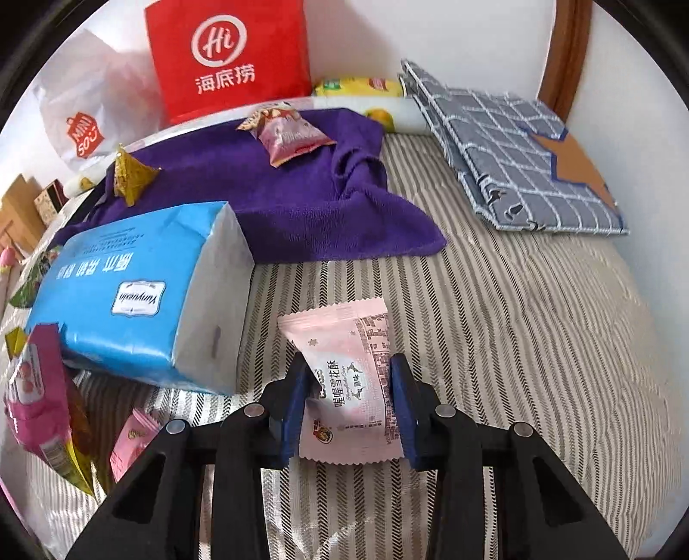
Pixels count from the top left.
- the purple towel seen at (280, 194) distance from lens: 19.7 cm.
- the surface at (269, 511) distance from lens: 8.4 cm.
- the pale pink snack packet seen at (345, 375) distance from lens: 9.6 cm.
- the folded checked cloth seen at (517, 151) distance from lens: 22.6 cm.
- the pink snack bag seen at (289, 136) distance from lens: 21.1 cm.
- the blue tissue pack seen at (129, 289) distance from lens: 8.0 cm.
